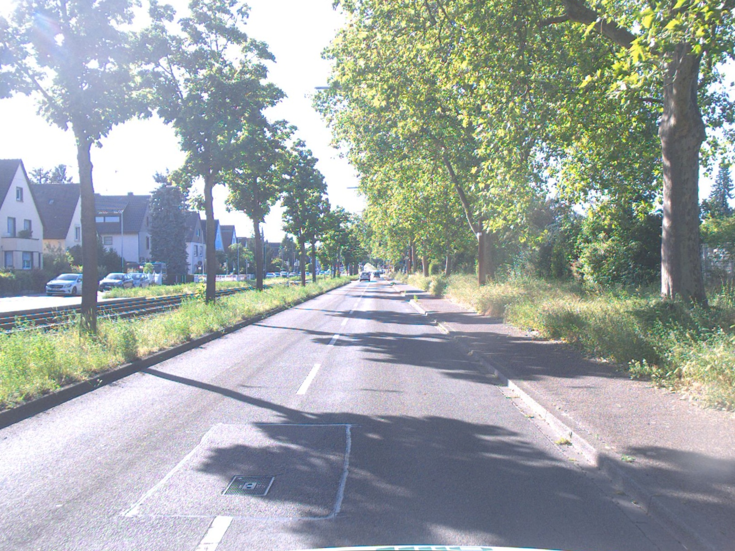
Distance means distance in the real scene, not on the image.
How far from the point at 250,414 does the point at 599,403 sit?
12.3 ft

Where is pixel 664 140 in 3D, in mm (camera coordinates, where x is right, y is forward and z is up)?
(4709, 11609, 2040)

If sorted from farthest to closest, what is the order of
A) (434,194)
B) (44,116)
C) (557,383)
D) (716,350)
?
(434,194)
(44,116)
(557,383)
(716,350)

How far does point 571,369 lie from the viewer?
1060 cm

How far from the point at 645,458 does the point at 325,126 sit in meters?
32.9

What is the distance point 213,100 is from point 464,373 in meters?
15.8

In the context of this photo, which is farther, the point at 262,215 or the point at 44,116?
the point at 262,215

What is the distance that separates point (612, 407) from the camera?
7.70 m

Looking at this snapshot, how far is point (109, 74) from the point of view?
12240mm

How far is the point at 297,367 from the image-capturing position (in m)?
11.7

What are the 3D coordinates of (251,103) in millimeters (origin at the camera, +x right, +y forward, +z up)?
(-3315, 21269, 4692)

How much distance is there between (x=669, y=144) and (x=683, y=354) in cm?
397

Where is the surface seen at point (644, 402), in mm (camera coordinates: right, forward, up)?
(2982, 7894, -1308)

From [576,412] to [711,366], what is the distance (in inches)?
59.4

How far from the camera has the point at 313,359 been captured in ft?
42.2

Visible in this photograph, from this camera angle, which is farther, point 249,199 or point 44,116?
point 249,199

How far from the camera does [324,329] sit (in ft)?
62.0

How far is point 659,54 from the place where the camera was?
17.9 ft

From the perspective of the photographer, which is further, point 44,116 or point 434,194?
point 434,194

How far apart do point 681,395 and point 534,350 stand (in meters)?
4.94

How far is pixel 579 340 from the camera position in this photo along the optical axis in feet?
44.1

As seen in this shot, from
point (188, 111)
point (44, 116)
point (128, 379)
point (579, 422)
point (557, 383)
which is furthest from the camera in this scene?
point (188, 111)

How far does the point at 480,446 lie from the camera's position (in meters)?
6.46
